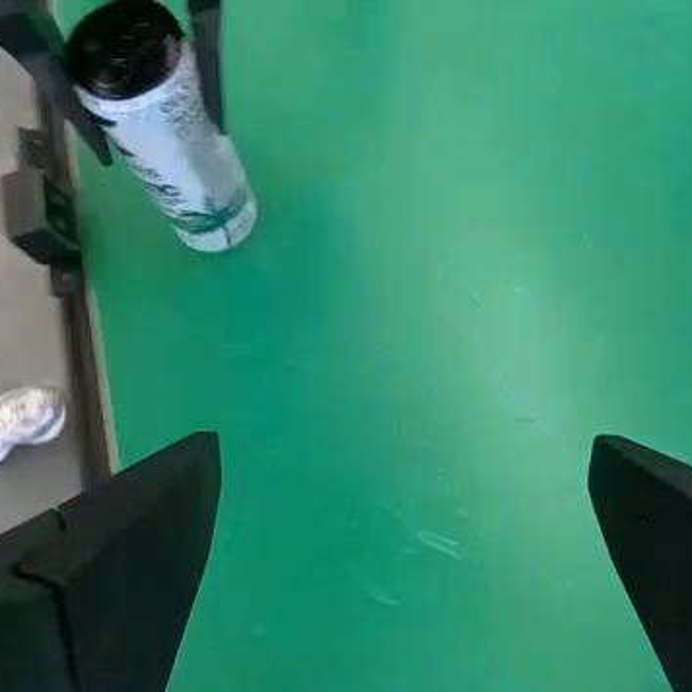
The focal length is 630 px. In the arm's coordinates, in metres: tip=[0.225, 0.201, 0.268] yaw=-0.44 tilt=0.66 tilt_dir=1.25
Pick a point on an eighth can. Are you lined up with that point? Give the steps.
Eighth can: pixel (154, 127)
Going straight down, the gripper lands at: (410, 520)
Gap right in the picture ~ -0.117 m
Gap up in the picture ~ 0.175 m
Picture right, in the arm's axes = (cos(yaw), sin(yaw)) = (cos(-0.44), sin(-0.44)) = (0.905, -0.426)
Picture up, in the arm's axes = (-sin(yaw), cos(yaw)) = (0.426, 0.905)
Move = gap right * picture right + gap up * picture up = -0.117 * (0.905, -0.426) + 0.175 * (0.426, 0.905) = (-0.031, 0.208) m
New position = tip + move = (0.225, 0.201) + (-0.031, 0.208) = (0.194, 0.409) m
Distance to move = sqrt((-0.031)**2 + 0.208**2) = 0.210 m
Lined up (within 0.02 m)? 0.210 >= 0.02, so no
